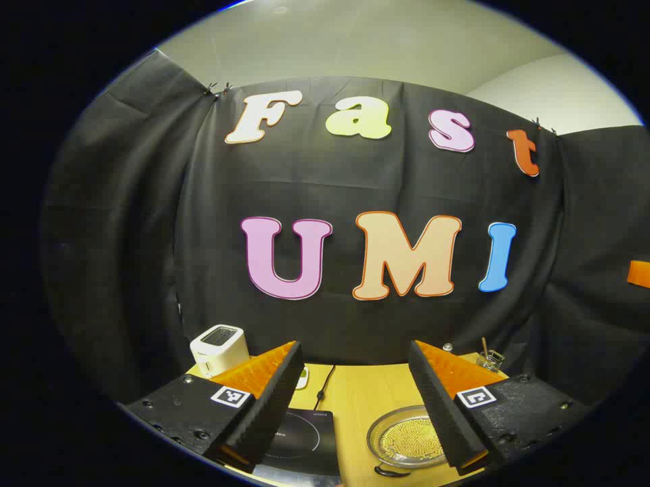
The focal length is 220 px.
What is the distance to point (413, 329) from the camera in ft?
2.13

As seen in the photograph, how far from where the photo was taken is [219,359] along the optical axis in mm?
499

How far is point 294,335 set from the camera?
0.71m

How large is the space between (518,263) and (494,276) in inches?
5.74

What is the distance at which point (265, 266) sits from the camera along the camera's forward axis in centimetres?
70.9

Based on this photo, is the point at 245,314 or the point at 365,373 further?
the point at 245,314

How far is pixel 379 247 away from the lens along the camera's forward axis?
2.120 feet

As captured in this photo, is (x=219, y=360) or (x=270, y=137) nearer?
(x=219, y=360)

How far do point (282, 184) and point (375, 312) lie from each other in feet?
1.87

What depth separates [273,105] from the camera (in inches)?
27.80

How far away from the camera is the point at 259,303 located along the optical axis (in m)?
0.72

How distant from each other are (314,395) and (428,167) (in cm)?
92.3

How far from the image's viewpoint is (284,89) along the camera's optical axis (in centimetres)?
70.2

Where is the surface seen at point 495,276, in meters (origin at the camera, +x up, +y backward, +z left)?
(-0.138, -0.596, -0.613)

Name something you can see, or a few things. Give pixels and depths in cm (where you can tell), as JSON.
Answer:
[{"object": "black induction cooktop", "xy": [307, 440]}, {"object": "small dark handle", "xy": [390, 473]}, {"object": "white toaster", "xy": [219, 349], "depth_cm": 52.4}, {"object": "wooden table", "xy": [357, 398], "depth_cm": 49.3}, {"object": "pot", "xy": [406, 440]}]

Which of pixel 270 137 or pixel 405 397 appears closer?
pixel 405 397

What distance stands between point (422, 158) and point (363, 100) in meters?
0.36

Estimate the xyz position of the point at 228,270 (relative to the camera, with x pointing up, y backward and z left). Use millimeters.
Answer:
(-110, -731, 355)
